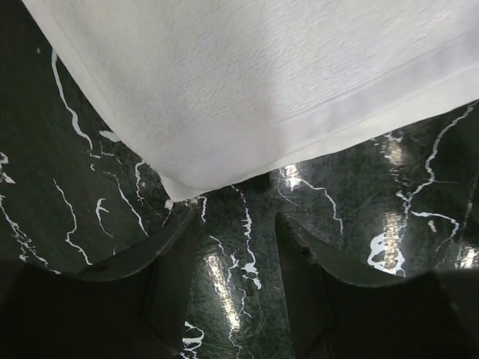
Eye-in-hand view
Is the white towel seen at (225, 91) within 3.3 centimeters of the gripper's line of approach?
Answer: no
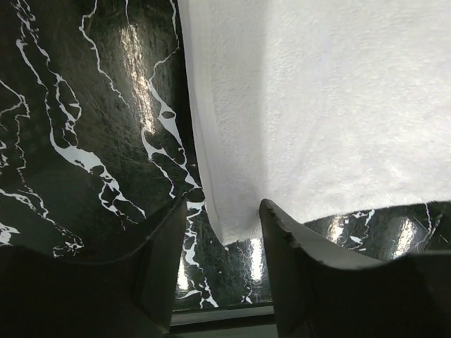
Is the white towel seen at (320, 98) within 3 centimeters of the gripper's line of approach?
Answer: no
